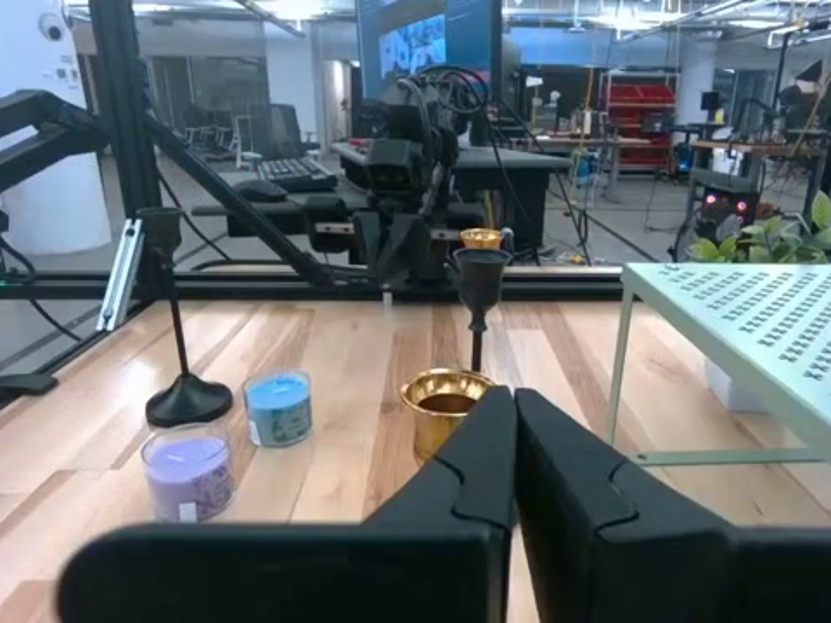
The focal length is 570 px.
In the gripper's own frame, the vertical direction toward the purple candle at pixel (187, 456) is down.
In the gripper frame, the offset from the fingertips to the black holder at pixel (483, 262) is 0.2 cm right, 2.5 cm down and 20.0 cm forward.
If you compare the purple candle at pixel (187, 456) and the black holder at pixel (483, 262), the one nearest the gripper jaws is the black holder.
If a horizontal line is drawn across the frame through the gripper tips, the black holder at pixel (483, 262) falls above it.
